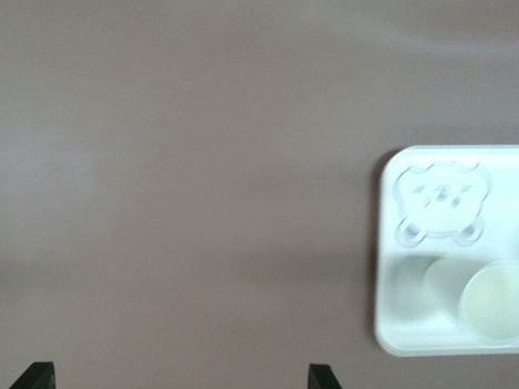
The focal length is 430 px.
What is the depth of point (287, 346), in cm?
46.8
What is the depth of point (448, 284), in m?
0.425
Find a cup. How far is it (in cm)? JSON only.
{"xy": [494, 297], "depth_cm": 39.7}
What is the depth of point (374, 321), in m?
0.467
